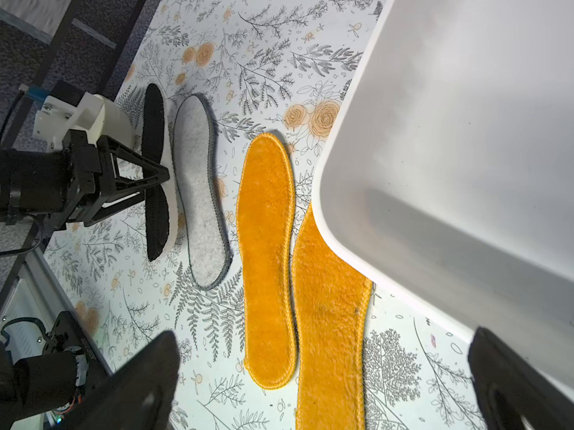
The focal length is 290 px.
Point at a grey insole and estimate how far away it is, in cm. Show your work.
Location: (200, 187)
Opposite edges: (188, 94), (212, 288)
Size in the image = sqrt((212 - 188)^2 + (288 - 94)^2) = 195 px
Real size: about 26.0 cm
Distance from the camera = focal length * real size / size in the image = 290 * 26.0 / 195 = 38.7 cm
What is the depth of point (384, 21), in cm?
22.4
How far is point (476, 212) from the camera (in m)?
0.225
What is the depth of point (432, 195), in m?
0.243
